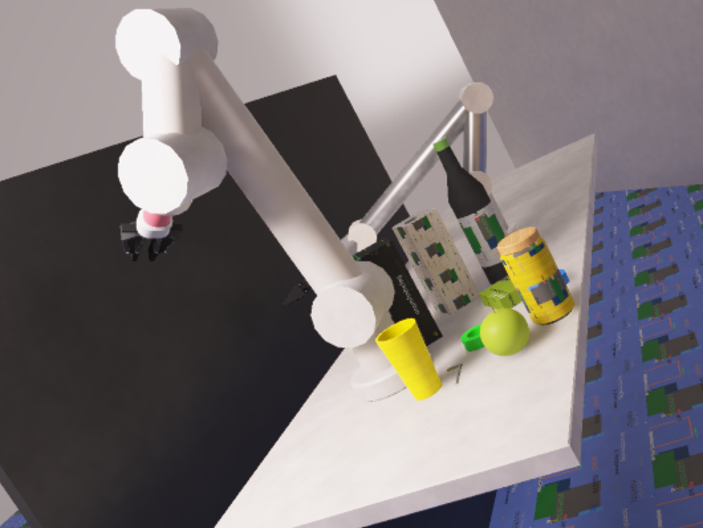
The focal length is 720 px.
[request] the camera and the box at (437, 262) more than 300cm apart? Write 1 for yes and 0 for no.
[reply] 0
[request] Not the pixel distance, the real one: how far is the jar at (536, 276) from the cup at (410, 358)? A rough figure will do.
[reply] Roughly 22cm in a straight line.
[request] camera to the spot at pixel (167, 227) distance pls
A rough figure will do.
[reply] The camera is 119cm from the spot at pixel (167, 227).
